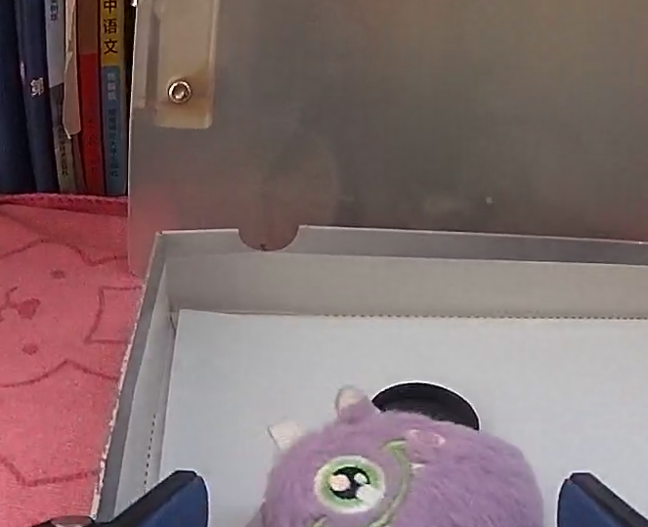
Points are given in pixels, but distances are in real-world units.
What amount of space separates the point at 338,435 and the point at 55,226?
0.18m

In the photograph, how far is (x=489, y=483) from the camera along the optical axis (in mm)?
156

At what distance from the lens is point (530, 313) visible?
0.845ft

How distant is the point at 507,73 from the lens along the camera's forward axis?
0.852ft

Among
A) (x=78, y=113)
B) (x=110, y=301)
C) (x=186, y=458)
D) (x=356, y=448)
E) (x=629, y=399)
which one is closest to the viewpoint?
(x=356, y=448)

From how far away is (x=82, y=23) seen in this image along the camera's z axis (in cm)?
26.7

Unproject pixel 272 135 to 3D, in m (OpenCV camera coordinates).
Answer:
(-0.019, -0.047, 0.263)

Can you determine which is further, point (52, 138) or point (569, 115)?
point (52, 138)

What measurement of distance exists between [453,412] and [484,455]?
0.159ft

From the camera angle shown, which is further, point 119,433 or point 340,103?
point 340,103

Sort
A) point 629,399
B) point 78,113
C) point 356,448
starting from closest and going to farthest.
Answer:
point 356,448 < point 629,399 < point 78,113

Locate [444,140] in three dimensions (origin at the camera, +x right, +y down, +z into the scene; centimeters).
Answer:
(4.4, -4.6, 26.8)

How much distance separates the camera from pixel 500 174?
27.2cm

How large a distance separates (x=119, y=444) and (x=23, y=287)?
0.383ft

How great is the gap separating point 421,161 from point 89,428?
15.1 centimetres

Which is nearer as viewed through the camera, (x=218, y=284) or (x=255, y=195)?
(x=218, y=284)

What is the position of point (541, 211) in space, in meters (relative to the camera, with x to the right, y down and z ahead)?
(0.084, -0.021, 0.277)

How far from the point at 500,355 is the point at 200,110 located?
0.447 ft

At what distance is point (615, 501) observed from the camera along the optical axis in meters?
0.12

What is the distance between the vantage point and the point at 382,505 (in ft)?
0.48

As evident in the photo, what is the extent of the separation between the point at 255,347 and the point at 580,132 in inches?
5.75

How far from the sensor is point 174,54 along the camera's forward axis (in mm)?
251

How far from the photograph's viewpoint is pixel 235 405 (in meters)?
0.22
